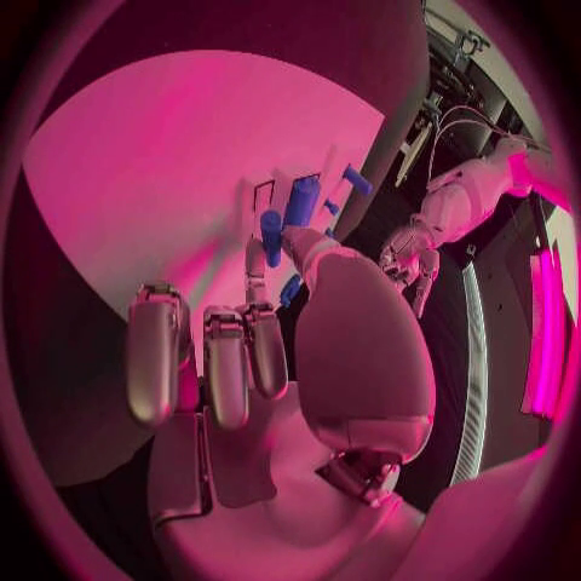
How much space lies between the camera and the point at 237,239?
0.473 feet

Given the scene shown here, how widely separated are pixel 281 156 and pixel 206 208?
0.232 ft

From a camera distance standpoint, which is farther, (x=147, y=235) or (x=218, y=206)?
(x=218, y=206)

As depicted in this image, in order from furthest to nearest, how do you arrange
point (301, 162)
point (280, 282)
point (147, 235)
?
point (280, 282) > point (301, 162) > point (147, 235)

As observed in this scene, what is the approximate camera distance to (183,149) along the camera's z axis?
63 mm

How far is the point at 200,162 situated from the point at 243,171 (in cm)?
3.5

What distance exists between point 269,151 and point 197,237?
0.07 meters

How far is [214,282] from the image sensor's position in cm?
15.3

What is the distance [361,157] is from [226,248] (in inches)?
10.40

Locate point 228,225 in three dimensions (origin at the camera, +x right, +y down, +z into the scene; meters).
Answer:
(-0.048, -0.042, 0.124)

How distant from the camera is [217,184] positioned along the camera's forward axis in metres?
0.09

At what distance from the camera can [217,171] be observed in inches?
3.42

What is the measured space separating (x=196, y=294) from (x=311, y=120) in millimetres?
166

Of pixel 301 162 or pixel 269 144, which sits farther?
pixel 301 162

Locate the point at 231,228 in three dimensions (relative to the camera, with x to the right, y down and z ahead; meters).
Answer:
(-0.046, -0.042, 0.129)

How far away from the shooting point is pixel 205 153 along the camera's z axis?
0.07 metres

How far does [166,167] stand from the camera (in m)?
0.06

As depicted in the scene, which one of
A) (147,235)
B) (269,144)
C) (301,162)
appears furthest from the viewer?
(301,162)

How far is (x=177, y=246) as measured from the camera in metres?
0.10

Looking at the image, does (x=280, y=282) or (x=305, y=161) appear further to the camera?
(x=280, y=282)

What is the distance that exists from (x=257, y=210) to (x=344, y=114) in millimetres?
137

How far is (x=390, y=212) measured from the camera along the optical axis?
1383 millimetres

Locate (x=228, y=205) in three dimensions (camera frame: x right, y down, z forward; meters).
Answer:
(-0.044, -0.051, 0.111)
